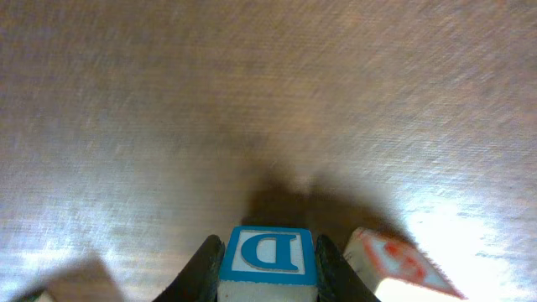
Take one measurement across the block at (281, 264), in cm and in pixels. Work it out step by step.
Physical size ≈ 2.8 cm
Endpoints: (221, 264), (315, 264)
Size in pixels = 315 − 221 = 94 px
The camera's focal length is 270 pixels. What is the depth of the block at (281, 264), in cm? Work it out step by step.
Distance from the camera = focal length × physical size / size in pixels = 270 × 2.8 / 94 = 8.0 cm
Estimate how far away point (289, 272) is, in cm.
7.7
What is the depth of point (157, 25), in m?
0.094
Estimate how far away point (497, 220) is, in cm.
10.4
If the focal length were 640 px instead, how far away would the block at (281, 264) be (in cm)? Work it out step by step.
Distance from the camera = focal length × physical size / size in pixels = 640 × 2.8 / 94 = 19.1 cm
